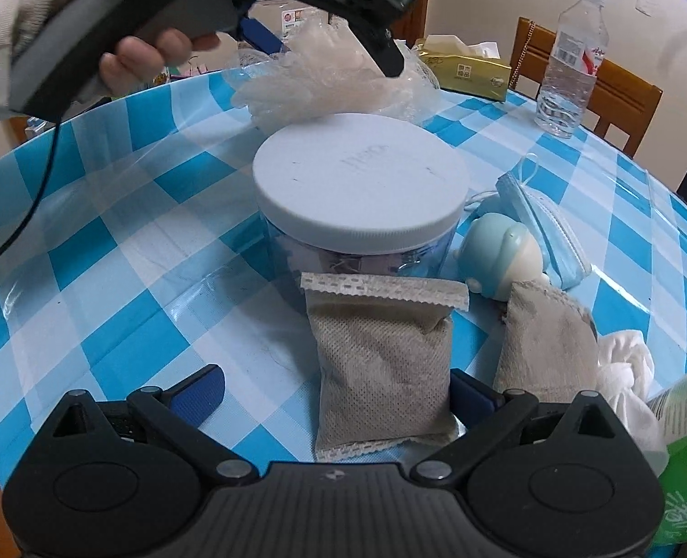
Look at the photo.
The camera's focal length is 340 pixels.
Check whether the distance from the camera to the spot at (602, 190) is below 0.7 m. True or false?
true
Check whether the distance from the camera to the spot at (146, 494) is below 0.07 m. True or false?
true
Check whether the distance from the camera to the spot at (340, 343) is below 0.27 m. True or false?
true
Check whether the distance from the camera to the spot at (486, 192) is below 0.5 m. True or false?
true
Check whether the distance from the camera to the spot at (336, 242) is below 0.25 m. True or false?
true
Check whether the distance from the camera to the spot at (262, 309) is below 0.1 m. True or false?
false
